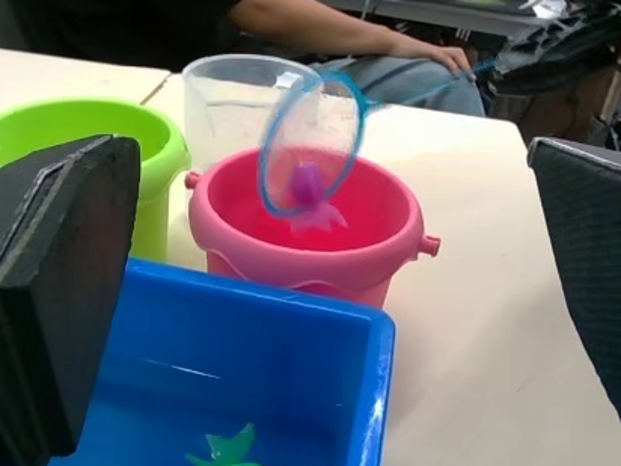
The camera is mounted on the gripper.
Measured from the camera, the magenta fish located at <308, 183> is 31.6 cm away.
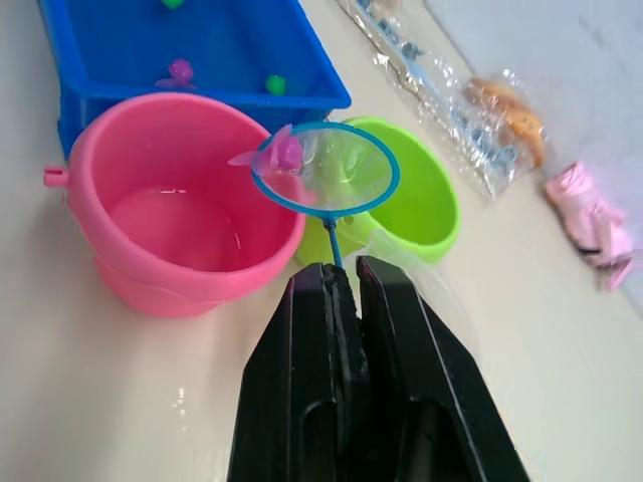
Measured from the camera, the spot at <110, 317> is 21.0 cm away.
